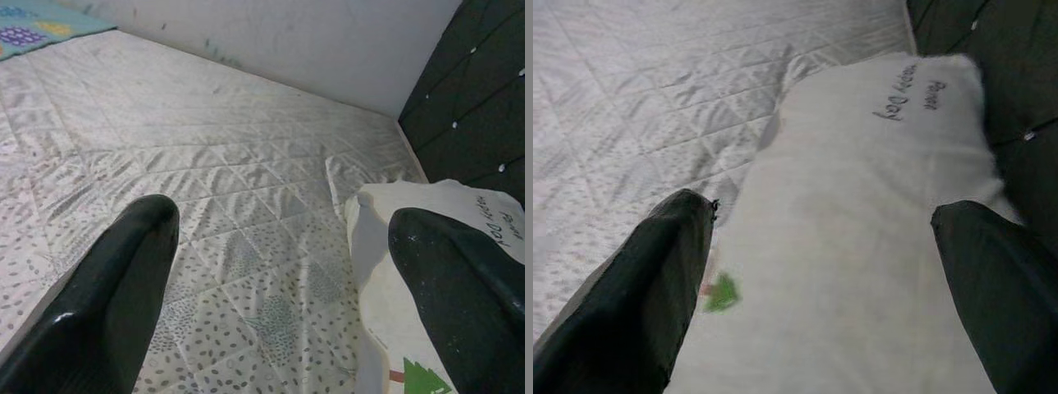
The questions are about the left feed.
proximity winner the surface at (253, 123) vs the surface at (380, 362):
the surface at (380, 362)
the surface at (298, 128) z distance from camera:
106 centimetres
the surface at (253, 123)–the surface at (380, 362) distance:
75 centimetres
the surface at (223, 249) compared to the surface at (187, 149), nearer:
the surface at (223, 249)
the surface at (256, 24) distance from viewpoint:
129 centimetres
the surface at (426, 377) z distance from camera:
35 centimetres
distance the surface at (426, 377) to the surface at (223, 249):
34 centimetres
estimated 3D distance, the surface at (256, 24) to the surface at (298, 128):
52 centimetres
